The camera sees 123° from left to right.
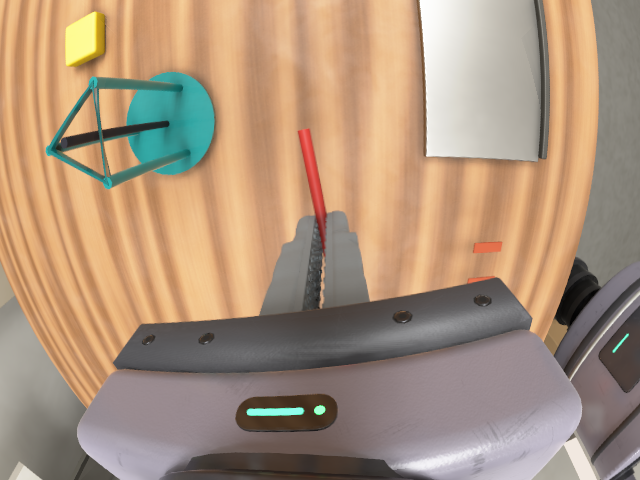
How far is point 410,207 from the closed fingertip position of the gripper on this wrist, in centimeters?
12.5

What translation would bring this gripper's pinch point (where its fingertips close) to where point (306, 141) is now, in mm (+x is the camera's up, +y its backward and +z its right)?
(48, 29, -10)

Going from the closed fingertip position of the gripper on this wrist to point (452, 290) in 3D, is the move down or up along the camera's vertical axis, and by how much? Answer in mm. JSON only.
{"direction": "down", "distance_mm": 19}

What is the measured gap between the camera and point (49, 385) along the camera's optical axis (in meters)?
1.129

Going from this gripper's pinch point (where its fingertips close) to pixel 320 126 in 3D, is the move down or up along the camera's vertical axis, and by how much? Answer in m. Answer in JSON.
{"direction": "up", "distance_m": 0.094}

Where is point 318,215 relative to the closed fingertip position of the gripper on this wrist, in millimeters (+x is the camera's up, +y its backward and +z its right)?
(9, 11, -4)

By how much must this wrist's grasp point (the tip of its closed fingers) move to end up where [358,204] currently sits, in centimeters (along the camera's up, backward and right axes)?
(2.8, -9.0, 3.3)

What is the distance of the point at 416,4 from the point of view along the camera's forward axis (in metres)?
0.196

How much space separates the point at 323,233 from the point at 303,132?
6.1 cm

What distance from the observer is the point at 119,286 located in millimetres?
328

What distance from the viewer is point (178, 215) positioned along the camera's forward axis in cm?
28.6

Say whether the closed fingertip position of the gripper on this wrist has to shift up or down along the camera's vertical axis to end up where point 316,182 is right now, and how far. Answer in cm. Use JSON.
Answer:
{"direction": "up", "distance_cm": 2.7}

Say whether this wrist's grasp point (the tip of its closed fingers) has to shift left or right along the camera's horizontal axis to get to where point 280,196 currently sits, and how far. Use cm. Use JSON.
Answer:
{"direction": "left", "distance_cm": 4.0}

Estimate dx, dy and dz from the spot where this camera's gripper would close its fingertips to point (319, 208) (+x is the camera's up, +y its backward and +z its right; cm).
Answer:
(1.3, 1.3, -0.3)

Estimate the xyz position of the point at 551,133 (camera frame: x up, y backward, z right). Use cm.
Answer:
(11.2, -23.3, 24.4)

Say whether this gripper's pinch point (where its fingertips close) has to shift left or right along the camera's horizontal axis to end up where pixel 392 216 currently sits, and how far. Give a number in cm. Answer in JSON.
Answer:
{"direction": "right", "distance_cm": 6.6}

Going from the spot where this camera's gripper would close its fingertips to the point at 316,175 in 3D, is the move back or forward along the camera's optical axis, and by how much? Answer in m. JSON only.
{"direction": "back", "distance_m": 0.020}

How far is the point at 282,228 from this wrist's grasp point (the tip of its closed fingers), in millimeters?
110
